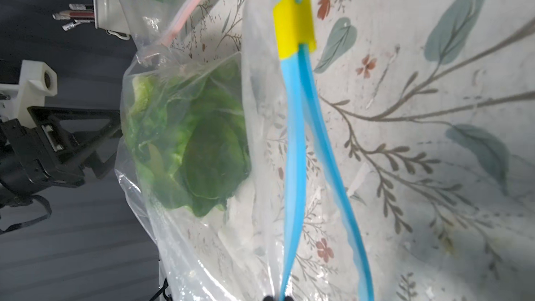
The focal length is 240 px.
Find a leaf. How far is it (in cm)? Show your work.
Pixel: (452, 30)
Opposite edges: (451, 4), (476, 20)
Size in pixels = sqrt((476 - 451)^2 + (20 - 4)^2) = 30 px
Real size ≈ 1.1 cm
Distance = focal length * real size / size in pixels = 240 * 1.1 / 30 = 8.8 cm
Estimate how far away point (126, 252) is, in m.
0.645
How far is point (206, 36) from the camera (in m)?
0.304
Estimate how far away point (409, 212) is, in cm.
10.8
